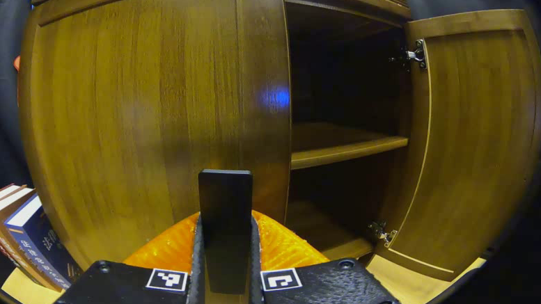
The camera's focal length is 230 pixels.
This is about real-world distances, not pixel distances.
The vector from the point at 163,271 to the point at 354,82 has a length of 0.522 m.
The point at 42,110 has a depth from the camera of 0.136 m.
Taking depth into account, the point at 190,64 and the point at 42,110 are 0.179 m apart.
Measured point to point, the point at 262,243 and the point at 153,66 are 0.161 m apart.
